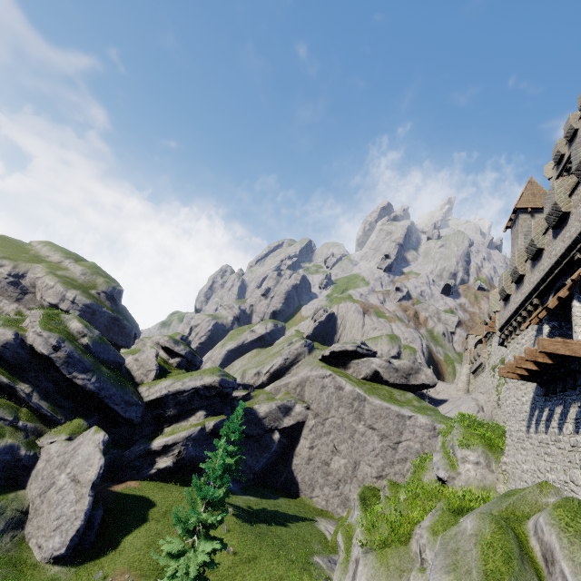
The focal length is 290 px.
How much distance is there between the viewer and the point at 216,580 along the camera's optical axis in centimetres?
2228

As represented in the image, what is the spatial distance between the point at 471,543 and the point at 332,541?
31657 mm

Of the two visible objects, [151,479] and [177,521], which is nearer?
[177,521]

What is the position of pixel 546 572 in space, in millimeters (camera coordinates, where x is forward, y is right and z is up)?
(5570, 4900, -5405)

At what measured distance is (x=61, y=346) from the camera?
100ft

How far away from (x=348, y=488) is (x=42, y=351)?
38569 millimetres

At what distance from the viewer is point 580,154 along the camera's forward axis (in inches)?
437

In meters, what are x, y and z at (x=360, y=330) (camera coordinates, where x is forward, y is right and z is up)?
(72.38, 17.53, -10.06)

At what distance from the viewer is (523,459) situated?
1614 cm

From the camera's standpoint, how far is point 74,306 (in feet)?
167

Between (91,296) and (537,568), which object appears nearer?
(537,568)

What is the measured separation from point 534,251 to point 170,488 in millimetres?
38389

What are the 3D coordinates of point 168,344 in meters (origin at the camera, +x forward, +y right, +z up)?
(45.03, -18.93, -8.37)

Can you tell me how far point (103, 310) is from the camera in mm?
54406

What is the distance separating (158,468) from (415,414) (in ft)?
101

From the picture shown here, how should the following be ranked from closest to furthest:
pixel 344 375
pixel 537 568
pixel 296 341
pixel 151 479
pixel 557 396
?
pixel 537 568, pixel 557 396, pixel 151 479, pixel 344 375, pixel 296 341

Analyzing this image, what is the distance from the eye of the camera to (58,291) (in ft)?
167

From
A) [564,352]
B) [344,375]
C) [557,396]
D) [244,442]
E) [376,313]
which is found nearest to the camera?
[564,352]

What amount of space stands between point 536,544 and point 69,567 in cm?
3093

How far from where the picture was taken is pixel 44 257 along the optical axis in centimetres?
5959

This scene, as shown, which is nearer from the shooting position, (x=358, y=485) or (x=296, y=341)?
(x=358, y=485)

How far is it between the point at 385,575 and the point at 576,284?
52.4ft

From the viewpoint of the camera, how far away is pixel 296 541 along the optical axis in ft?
92.1
